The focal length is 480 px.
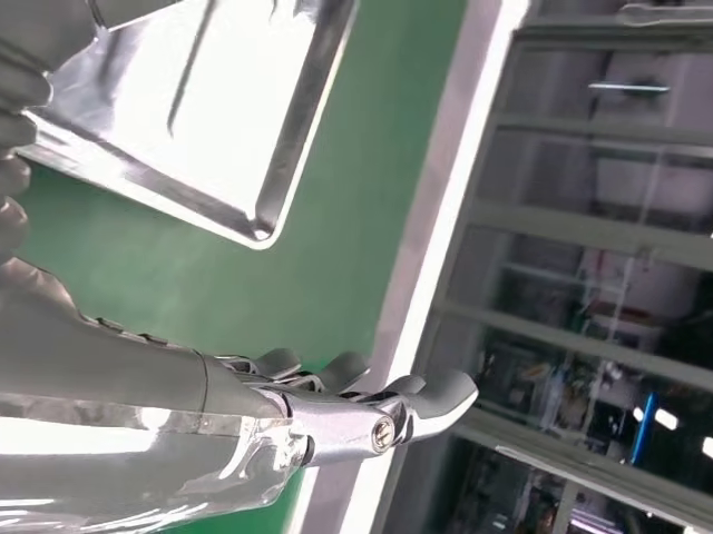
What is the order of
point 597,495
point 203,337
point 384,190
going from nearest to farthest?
point 203,337 < point 384,190 < point 597,495

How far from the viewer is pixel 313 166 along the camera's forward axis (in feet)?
1.655

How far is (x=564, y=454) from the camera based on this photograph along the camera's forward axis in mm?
2227

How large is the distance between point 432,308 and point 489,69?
1.277m

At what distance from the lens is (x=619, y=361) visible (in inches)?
86.93

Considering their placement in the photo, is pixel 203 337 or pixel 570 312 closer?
pixel 203 337

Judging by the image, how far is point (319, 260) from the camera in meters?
0.552

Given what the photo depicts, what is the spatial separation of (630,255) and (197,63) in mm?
2412

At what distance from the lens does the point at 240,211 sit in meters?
0.315

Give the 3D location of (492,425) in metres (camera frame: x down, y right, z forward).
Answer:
(0.793, 0.680, 2.398)

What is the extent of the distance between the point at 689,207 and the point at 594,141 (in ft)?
1.735

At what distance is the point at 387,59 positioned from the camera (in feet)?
1.881

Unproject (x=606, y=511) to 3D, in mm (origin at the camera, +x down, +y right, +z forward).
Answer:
(1085, 1107, 2120)

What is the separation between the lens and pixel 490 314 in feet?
8.217

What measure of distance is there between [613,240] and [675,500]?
1146 mm

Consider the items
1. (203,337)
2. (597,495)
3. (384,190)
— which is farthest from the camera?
(597,495)

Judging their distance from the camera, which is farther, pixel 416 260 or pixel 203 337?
pixel 416 260

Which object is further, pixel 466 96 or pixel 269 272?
pixel 466 96

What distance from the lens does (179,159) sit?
0.272 metres

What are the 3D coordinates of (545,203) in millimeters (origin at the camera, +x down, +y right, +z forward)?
(-332, 976, 2506)

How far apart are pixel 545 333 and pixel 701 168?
1041mm

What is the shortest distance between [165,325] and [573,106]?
2.642 m

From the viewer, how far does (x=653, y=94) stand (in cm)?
237.0
